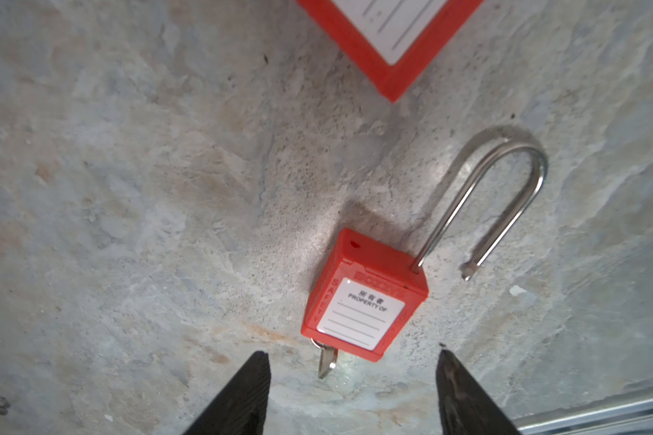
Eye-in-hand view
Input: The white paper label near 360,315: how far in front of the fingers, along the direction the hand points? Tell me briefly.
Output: 2.1 cm ahead.
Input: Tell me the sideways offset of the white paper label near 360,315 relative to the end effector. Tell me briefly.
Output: Around 0.7 cm to the right.
